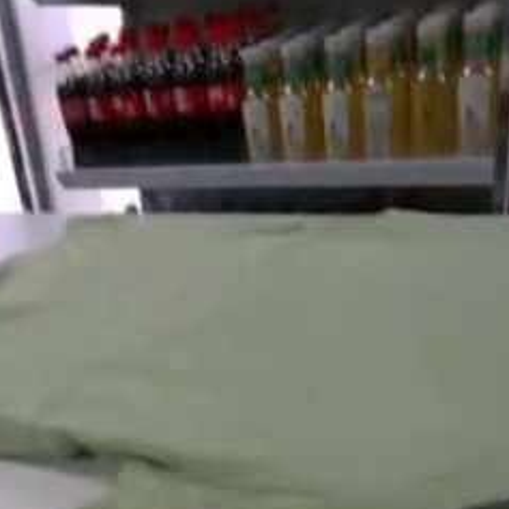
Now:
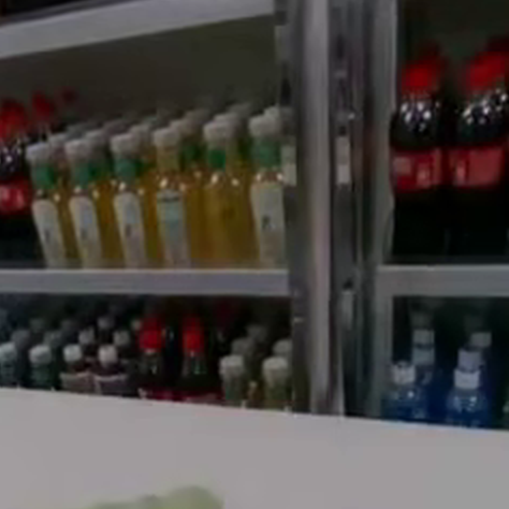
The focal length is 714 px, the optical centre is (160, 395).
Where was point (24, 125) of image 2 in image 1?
[236, 32]
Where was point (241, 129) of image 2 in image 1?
[454, 26]
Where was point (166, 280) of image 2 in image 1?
[368, 171]
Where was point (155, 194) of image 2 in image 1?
[363, 90]
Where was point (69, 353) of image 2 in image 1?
hidden
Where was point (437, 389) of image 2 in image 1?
out of view
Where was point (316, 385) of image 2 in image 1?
out of view
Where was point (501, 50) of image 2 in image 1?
out of view
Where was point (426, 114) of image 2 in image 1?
out of view
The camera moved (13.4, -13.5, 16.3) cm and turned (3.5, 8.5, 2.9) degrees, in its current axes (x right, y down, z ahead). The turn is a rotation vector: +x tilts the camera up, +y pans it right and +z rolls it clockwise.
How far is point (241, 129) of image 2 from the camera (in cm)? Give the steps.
Match in image 1: (454, 26)
Lens distortion: small
With the camera's turn undone = (454, 26) rotated by (-3.5, -8.5, -2.9) degrees = (314, 84)
Shift in x = 314 - 241 = 73 px
Pixels from centre = 314 - 160 = 154 px
Depth = (focal length * move right - pixels from centre * move ahead) / shift = (714 * 13.4 - 154 * 16.3) / 73 = (9567.6 - 2510.2) / 73 = 7057.4 / 73 = 96.7 cm
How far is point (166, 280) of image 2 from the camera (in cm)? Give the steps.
Match in image 1: (368, 171)
Lens distortion: small
With the camera's turn undone = (368, 171) rotated by (-3.5, -8.5, -2.9) degrees = (245, 217)
Shift in x = 245 - 166 = 79 px
Pixels from centre = 245 - 160 = 85 px
Depth = (focal length * move right - pixels from centre * move ahead) / shift = (714 * 13.4 - 85 * 16.3) / 79 = (9567.6 - 1385.5) / 79 = 8182.1 / 79 = 103.6 cm
